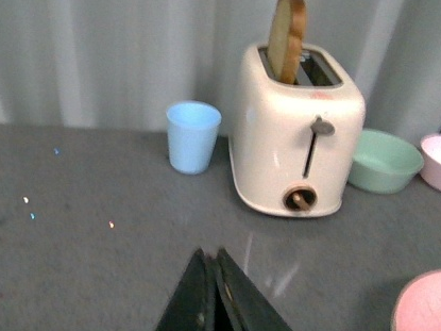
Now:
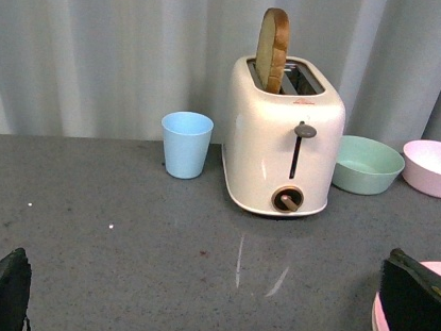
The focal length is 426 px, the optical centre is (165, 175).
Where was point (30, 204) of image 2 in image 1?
[26, 200]
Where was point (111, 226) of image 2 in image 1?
[111, 224]
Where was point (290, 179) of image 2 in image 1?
[304, 178]
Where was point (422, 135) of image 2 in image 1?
[440, 129]
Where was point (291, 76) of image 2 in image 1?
[306, 66]
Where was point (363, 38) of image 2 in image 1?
[383, 27]
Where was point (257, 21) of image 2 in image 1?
[269, 8]
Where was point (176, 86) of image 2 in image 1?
[182, 75]
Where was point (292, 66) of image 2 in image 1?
[307, 56]
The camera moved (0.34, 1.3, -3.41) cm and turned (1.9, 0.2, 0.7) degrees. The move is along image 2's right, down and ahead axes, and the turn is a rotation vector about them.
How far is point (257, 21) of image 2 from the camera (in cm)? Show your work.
In image 1: (269, 8)
Lens distortion: small
With the camera's turn undone = (269, 8) rotated by (-1.9, -0.2, -0.7) degrees = (264, 23)
Parallax in x = 264 − 257 = 7 px, too small to triangulate
Estimated depth ≈ 64.8 cm
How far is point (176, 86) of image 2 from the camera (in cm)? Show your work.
In image 1: (182, 75)
Lens distortion: small
With the camera's turn undone = (182, 75) rotated by (-1.9, -0.2, -0.7) degrees = (179, 90)
Parallax in y = 90 − 86 = 4 px, too small to triangulate
Estimated depth ≈ 70.4 cm
